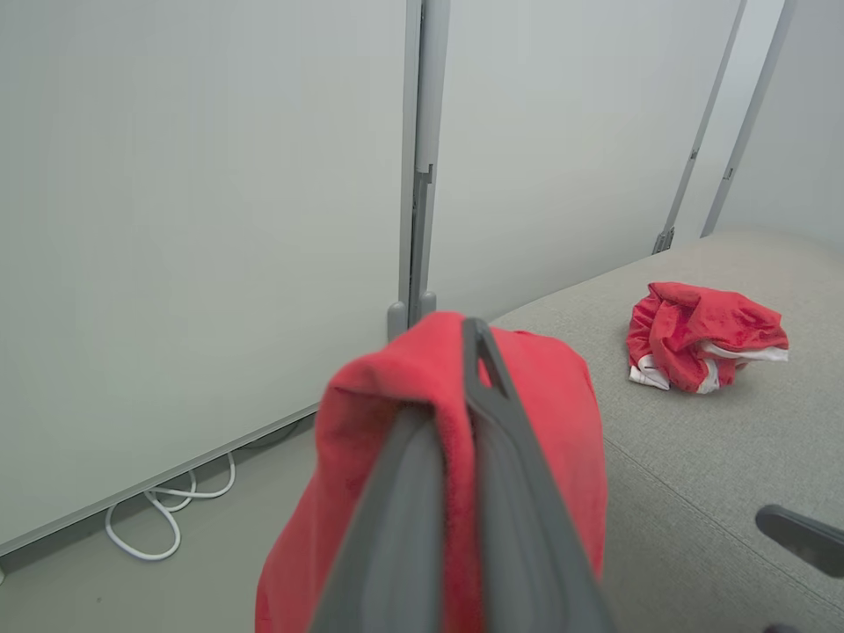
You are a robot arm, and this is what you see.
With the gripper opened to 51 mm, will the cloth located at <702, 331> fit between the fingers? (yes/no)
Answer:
No.
